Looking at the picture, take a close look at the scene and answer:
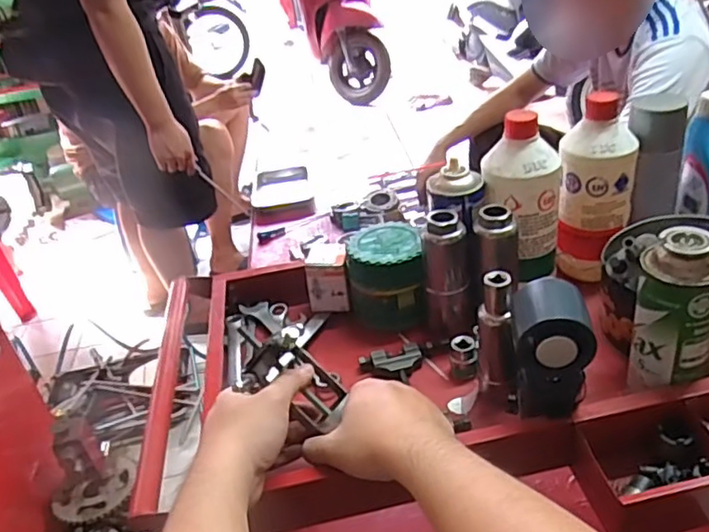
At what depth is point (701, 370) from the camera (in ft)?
1.858

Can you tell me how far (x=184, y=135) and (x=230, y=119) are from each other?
1065 mm

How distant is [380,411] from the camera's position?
1.626 feet

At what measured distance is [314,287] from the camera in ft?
2.522

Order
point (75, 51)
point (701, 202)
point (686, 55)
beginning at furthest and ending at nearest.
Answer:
point (75, 51) → point (686, 55) → point (701, 202)

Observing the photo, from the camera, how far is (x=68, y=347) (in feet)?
6.802

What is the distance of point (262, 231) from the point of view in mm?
2236

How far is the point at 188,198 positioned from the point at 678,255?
1.489 m

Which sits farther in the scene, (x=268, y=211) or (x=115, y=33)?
(x=268, y=211)

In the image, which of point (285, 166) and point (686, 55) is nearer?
point (686, 55)

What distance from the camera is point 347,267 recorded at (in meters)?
0.749

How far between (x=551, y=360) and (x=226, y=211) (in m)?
1.889

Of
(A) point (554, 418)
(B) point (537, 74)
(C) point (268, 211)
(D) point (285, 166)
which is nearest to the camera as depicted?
(A) point (554, 418)

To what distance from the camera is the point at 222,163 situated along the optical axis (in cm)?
217.7

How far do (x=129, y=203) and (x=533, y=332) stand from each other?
1549 mm

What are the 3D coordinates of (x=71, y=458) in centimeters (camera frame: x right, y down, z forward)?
(-56.5, 38.5, 128.1)

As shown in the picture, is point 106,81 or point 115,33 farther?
point 106,81

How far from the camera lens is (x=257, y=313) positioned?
0.804m

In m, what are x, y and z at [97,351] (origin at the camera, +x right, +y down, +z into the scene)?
(-0.775, 0.259, 1.936)

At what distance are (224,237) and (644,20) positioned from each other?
1.493m

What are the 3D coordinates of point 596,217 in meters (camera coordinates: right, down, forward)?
(0.290, -0.058, 0.734)

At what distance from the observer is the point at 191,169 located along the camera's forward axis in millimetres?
1603

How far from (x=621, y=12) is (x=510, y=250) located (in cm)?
103.1
